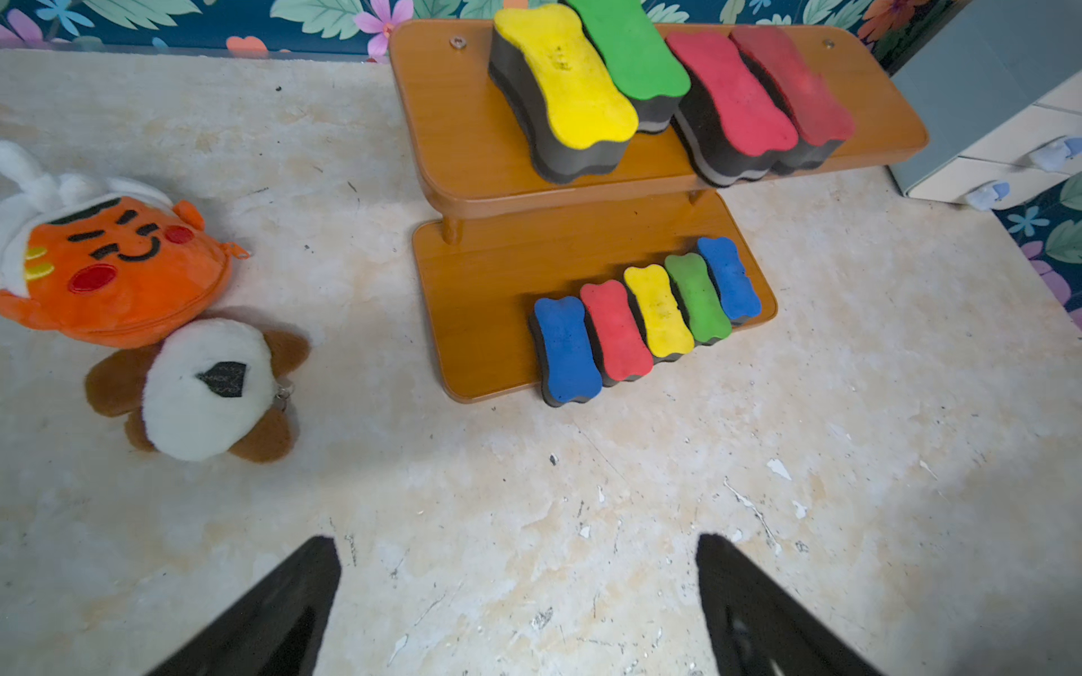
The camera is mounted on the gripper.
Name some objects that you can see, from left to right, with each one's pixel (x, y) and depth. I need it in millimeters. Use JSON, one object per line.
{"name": "brown white plush toy", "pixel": [211, 388], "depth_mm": 201}
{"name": "brown wooden shelf", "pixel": [507, 238], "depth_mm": 305}
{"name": "blue eraser", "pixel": [570, 372], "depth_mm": 251}
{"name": "yellow eraser", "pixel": [585, 109], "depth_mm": 141}
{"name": "red eraser", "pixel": [625, 356], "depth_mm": 262}
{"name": "green eraser", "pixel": [640, 63], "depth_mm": 159}
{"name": "yellow eraser", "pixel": [668, 337], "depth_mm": 275}
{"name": "green eraser", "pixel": [708, 322], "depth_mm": 287}
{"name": "blue eraser", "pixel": [740, 301], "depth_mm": 302}
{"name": "red eraser", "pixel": [751, 123], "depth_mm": 161}
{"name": "red eraser", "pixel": [819, 118], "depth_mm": 171}

